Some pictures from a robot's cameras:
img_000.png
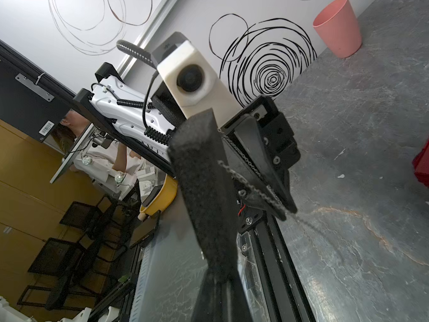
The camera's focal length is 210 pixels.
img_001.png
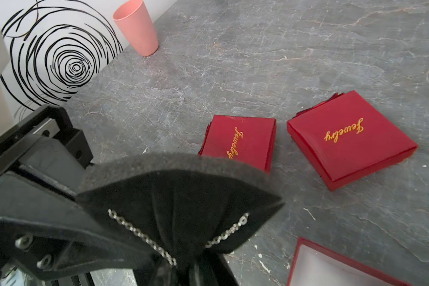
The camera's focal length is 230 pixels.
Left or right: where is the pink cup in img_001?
left

